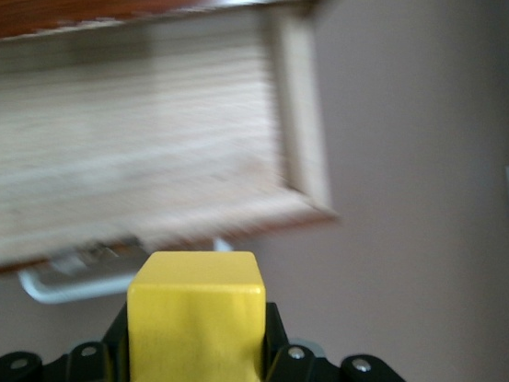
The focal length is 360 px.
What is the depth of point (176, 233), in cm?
28.0
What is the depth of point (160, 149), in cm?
32.5
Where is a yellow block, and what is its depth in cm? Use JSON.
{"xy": [197, 303], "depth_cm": 13.2}
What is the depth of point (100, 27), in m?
0.239
